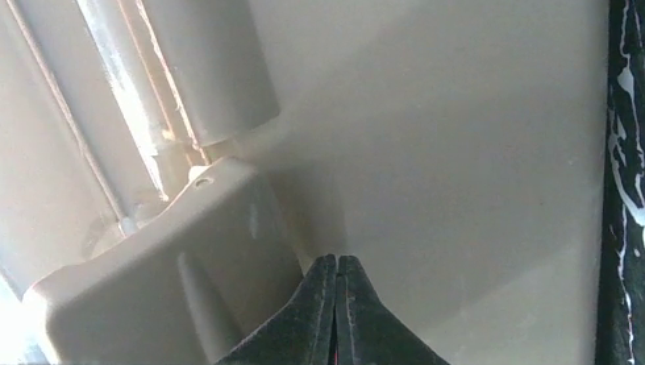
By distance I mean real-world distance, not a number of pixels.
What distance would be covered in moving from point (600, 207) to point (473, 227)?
45mm

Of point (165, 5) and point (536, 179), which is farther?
point (536, 179)

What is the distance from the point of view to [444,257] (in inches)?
6.56

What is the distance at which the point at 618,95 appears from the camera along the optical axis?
154 millimetres

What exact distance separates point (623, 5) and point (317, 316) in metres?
0.111

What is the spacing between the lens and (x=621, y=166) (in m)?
0.163

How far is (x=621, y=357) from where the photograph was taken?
0.193 m

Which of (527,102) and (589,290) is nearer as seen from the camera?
(527,102)

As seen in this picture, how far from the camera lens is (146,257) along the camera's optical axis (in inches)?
4.47

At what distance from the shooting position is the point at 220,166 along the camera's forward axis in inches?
5.25

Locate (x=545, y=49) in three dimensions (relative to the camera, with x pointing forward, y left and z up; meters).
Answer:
(0.141, -0.056, 0.033)

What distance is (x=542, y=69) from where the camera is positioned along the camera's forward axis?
14.4 cm

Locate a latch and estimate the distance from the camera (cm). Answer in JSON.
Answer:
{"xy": [166, 277], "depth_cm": 11.6}

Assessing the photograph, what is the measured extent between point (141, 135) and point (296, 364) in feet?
0.257

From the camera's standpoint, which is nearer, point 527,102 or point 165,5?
point 165,5

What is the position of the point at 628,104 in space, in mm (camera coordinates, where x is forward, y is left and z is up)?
(150, -82, 21)

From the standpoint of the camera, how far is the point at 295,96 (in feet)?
0.440

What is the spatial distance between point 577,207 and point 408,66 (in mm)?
76
